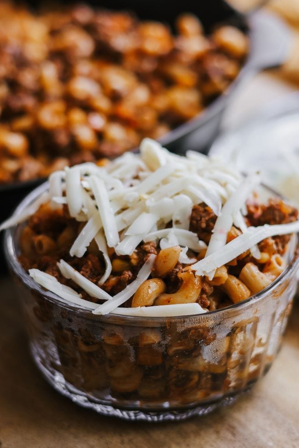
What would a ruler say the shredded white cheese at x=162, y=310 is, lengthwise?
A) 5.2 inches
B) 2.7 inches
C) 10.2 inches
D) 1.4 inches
D
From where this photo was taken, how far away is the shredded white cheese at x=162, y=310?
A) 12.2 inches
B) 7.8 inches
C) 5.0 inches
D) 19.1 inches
A
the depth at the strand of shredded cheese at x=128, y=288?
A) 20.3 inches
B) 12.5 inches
B
